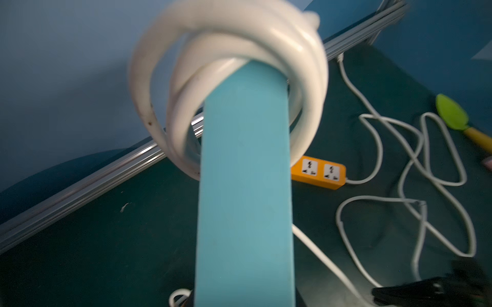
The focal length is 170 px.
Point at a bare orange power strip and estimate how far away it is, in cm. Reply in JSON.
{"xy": [313, 171], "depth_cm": 38.0}
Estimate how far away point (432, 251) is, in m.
0.36
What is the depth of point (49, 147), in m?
0.27
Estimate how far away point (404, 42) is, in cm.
51.4
